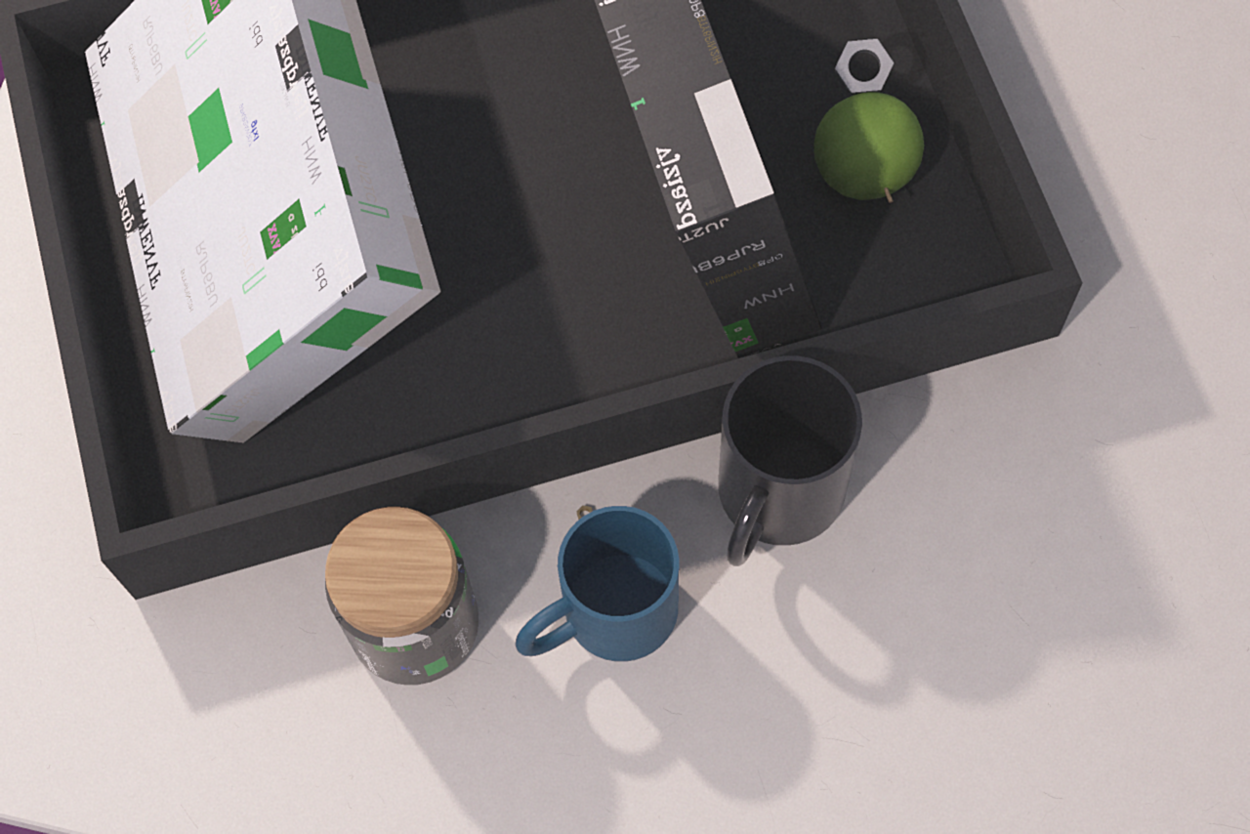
Checking: how far is the box near 256,200 from my camera right now (inches)? Answer: 43.5 in
How far back from the lens is the mug near 611,582 (inches)? Answer: 44.7 in
Estimate, in the real 3D scene, the distance from the box near 256,200 to the mug near 611,582. Report lengths in inches. Answer: 12.2 in
From the camera, how far is the nut near 869,48 (inches)? Answer: 46.9 in
Is it more than 20 in from the camera to point 609,329? Answer yes or no. Answer: yes
